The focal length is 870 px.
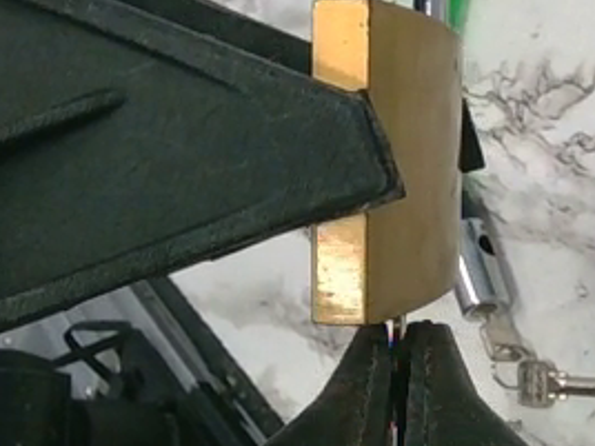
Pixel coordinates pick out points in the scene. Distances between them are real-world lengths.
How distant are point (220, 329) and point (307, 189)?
42.5 cm

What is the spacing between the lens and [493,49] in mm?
394

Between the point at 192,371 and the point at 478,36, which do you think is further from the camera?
the point at 192,371

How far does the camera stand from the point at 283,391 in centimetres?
47.1

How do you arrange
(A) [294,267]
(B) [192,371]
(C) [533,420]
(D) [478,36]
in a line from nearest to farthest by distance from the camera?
(C) [533,420] → (D) [478,36] → (A) [294,267] → (B) [192,371]

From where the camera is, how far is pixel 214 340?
21.11 inches

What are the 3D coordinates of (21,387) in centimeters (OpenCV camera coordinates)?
(-13.4, 8.2, 45.8)

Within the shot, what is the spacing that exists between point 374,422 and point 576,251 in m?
0.259

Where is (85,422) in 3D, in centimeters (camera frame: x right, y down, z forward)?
(-11.3, 10.9, 49.6)

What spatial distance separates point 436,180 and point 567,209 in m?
0.225

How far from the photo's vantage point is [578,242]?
1.103 ft

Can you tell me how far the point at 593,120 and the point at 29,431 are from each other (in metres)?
0.310

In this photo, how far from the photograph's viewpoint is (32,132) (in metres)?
0.122

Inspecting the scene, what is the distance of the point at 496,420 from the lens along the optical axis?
0.096 meters

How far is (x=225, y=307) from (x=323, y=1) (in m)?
0.424

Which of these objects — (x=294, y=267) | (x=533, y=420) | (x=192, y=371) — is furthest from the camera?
(x=192, y=371)

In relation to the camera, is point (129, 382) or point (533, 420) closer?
point (533, 420)

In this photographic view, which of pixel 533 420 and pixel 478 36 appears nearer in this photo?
pixel 533 420

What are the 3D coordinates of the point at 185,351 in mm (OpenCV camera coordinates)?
(-67, 80, 559)

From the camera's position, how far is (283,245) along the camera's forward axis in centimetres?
49.7

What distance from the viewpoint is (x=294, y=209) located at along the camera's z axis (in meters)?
0.114

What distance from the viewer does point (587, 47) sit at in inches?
13.79

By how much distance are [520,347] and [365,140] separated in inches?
10.12
